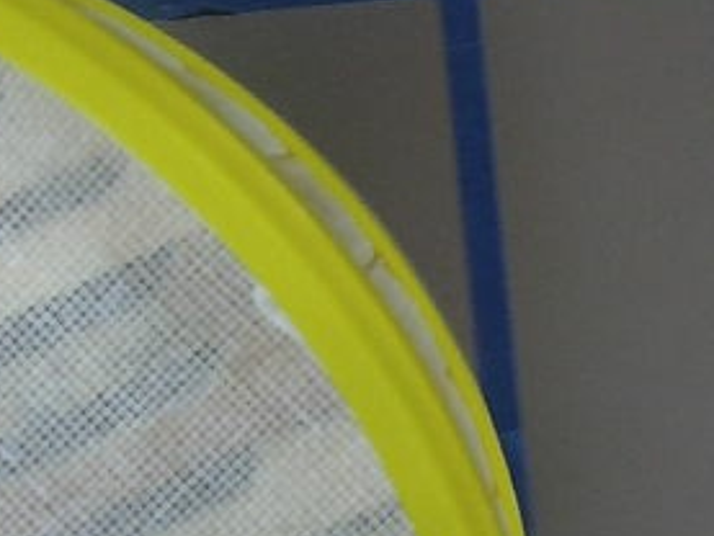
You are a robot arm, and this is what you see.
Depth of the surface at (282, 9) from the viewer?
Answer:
That's 312 mm.
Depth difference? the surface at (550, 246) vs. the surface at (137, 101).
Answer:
201 mm farther.
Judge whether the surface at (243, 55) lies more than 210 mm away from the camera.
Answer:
Yes
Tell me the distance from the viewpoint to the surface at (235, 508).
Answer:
About 150 mm.
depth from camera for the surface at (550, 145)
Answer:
307 mm.
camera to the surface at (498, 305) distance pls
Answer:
Looks like 309 mm.
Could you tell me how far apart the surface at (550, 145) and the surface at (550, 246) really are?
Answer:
Around 26 mm, point to point.
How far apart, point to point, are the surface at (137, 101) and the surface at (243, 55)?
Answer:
I'd say 210 mm.
